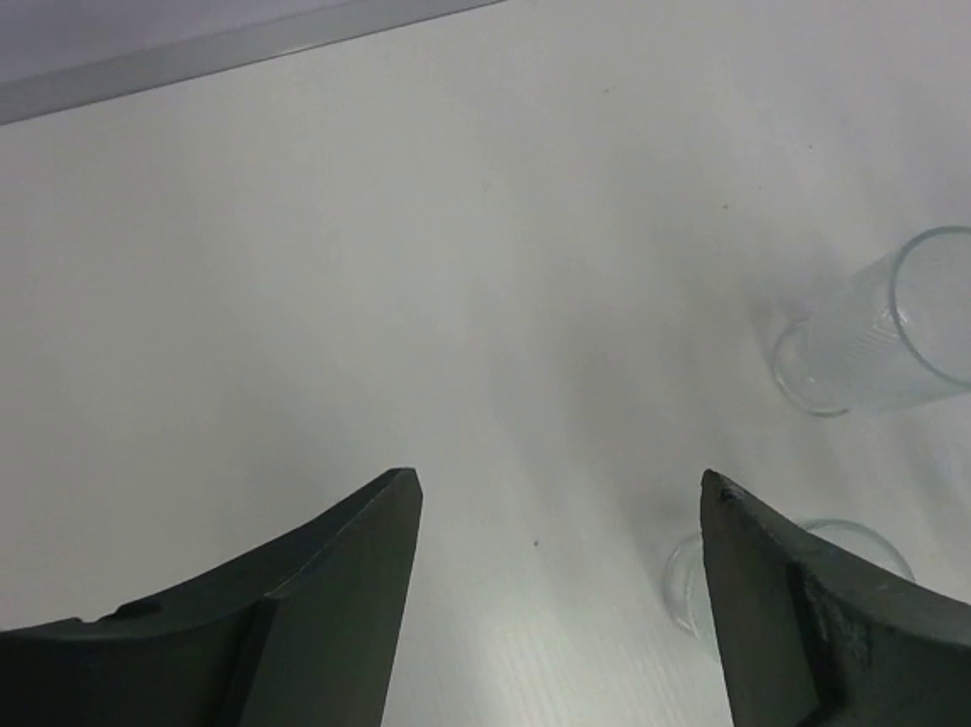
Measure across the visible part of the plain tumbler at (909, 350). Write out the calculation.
Physical size ≈ 6.4 cm
Edges: (888, 255), (922, 403)
Size in the image = √((922 - 888)² + (403 - 255)²) = 152 px
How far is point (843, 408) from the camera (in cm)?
34.4
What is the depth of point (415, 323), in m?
0.343
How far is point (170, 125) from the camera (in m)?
0.345
